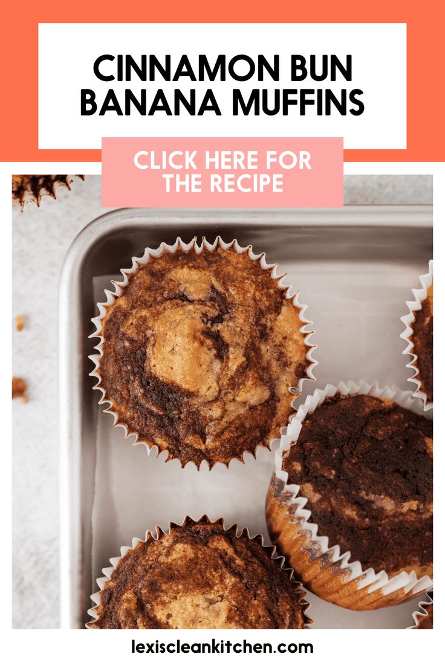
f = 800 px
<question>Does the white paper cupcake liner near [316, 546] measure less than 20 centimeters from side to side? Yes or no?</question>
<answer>yes</answer>
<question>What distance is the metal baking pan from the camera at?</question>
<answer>29.8 centimeters</answer>
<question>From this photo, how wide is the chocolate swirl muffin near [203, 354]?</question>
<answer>6.8 centimeters</answer>
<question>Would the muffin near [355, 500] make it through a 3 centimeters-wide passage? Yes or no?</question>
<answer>no</answer>
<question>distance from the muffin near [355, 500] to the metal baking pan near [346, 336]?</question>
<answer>7.0 centimeters</answer>
